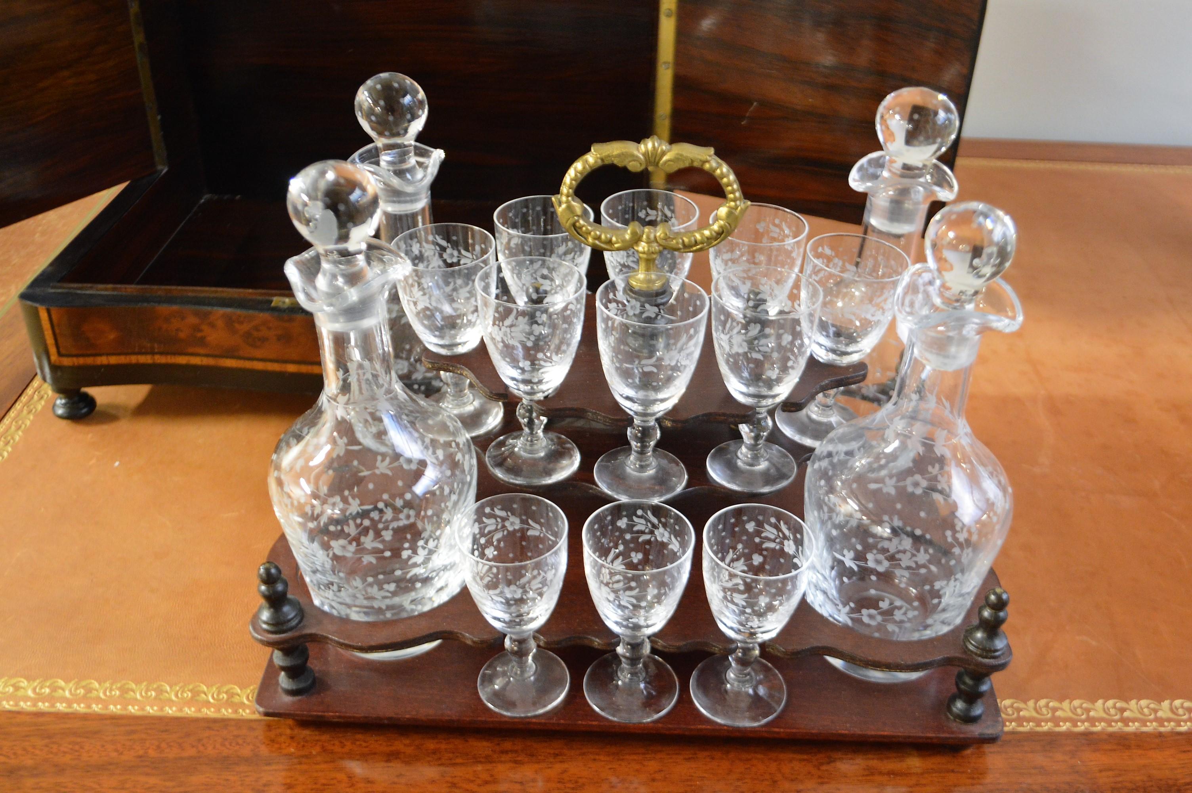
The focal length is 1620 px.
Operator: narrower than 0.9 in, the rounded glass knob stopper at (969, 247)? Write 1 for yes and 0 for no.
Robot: 0
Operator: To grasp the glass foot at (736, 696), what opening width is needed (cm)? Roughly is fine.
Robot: My estimate is 4 cm.
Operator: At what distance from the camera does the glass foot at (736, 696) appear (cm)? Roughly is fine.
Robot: The camera is 67 cm from the glass foot at (736, 696).
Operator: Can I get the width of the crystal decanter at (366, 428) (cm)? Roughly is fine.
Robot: Roughly 7 cm.
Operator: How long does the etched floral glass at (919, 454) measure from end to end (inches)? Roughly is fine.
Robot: Estimated 8 in.
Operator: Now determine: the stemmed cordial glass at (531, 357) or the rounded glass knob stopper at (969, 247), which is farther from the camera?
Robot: The stemmed cordial glass is farther.
